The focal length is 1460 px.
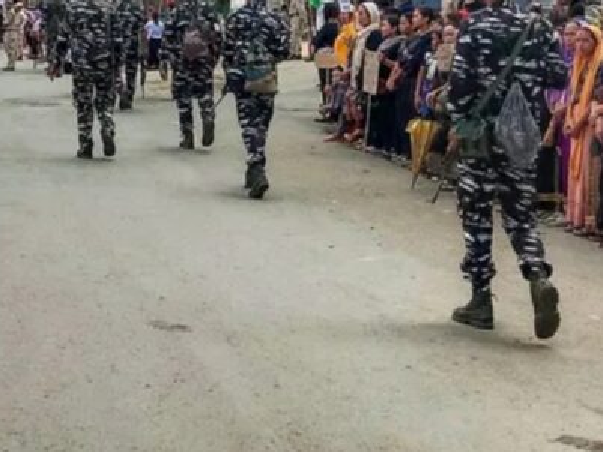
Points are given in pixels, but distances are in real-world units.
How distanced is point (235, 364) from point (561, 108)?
5885mm

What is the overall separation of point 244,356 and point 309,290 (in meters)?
1.93

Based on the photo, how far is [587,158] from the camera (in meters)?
12.1

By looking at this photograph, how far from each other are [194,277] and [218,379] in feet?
8.77

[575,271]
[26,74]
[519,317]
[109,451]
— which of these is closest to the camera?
[109,451]

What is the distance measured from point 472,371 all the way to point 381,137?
10581mm

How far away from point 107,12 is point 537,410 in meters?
10.7

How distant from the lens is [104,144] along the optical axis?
1665 centimetres

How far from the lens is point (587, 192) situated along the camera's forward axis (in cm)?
1222

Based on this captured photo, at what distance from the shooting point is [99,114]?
54.4 ft

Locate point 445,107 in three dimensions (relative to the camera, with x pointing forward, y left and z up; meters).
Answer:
(8.67, -0.85, 0.70)

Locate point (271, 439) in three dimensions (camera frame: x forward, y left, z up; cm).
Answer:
(621, 13, -90)

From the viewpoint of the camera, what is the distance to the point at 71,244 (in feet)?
35.8

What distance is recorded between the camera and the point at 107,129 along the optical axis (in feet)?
54.1

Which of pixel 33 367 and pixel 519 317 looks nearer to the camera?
pixel 33 367

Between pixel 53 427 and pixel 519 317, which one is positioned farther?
pixel 519 317

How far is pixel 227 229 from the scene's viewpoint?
11.9 meters

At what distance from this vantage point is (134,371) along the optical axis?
286 inches

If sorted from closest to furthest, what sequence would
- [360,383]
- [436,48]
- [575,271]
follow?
[360,383] → [575,271] → [436,48]

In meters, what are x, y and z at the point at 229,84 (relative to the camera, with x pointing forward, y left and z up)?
(14.15, 0.70, 1.37)

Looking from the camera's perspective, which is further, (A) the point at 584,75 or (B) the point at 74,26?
(B) the point at 74,26

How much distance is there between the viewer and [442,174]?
12.2m

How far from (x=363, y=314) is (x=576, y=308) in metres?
1.48
